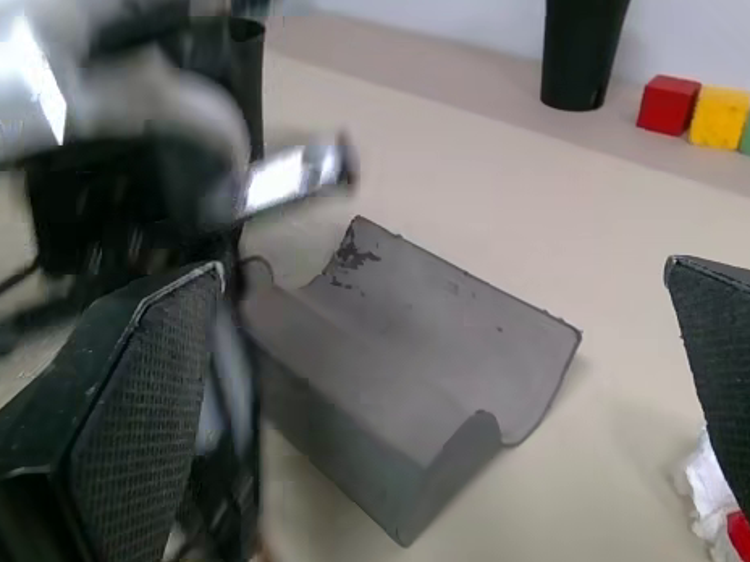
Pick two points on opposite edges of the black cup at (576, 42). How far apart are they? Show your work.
True size ≈ 6.5 cm
Opposite edges: (546, 41), (618, 44)
Size in pixels = √((618 - 546)² + (44 - 41)²) = 72 px
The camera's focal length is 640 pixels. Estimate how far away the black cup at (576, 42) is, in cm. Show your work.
Distance from the camera = focal length × true size / size in pixels = 640 × 6.5 / 72 = 57.8 cm
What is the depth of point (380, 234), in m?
0.347
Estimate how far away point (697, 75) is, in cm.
61.6
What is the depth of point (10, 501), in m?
0.055
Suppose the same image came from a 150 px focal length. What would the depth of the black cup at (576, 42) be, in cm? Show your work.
Distance from the camera = focal length × true size / size in pixels = 150 × 6.5 / 72 = 13.5 cm
